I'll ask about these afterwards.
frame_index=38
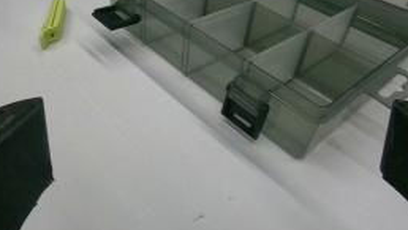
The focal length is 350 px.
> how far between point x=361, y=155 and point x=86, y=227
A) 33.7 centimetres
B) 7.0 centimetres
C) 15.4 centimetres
C) 15.4 centimetres
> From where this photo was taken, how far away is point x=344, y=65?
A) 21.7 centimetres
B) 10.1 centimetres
A) 21.7 centimetres
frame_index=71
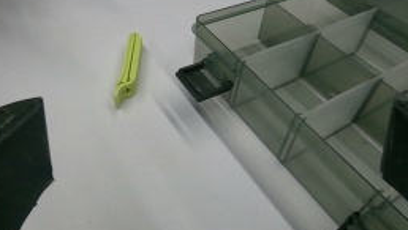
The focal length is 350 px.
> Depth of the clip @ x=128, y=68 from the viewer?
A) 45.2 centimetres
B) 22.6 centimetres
B) 22.6 centimetres
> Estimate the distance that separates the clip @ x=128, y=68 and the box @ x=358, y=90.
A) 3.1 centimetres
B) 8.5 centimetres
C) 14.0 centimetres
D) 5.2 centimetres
C) 14.0 centimetres
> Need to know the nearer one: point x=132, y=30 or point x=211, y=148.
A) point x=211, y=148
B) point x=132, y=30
A) point x=211, y=148
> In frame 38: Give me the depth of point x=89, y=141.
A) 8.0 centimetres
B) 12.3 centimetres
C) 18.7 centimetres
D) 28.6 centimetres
C) 18.7 centimetres
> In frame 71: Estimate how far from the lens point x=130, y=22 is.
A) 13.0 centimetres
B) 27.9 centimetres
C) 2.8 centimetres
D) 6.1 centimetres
B) 27.9 centimetres
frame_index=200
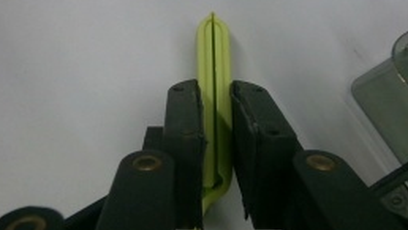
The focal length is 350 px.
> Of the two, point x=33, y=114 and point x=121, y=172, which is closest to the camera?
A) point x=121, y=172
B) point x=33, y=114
A) point x=121, y=172
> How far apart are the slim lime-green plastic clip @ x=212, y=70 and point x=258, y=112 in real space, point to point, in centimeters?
1.8 centimetres
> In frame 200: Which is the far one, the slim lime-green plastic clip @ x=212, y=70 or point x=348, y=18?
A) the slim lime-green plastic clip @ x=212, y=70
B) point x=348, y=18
B) point x=348, y=18
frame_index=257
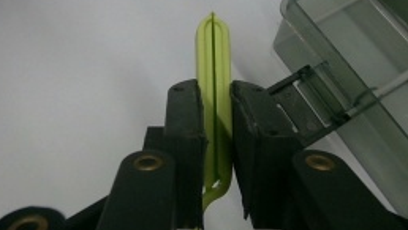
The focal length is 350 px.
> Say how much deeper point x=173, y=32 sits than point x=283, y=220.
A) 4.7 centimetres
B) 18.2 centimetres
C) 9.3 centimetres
C) 9.3 centimetres
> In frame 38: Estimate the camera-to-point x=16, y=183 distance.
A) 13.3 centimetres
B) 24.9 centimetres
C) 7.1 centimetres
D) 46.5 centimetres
C) 7.1 centimetres
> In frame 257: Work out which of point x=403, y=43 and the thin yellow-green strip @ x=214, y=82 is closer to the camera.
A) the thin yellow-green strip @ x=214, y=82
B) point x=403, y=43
A) the thin yellow-green strip @ x=214, y=82
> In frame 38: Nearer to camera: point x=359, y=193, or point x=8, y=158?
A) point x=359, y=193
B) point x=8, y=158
B) point x=8, y=158
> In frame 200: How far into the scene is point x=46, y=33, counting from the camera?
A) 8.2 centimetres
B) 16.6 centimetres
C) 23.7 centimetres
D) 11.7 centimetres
D) 11.7 centimetres
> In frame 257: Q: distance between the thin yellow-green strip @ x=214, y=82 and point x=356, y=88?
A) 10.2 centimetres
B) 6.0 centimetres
B) 6.0 centimetres
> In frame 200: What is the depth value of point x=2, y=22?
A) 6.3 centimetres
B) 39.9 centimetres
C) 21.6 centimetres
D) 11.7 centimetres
D) 11.7 centimetres
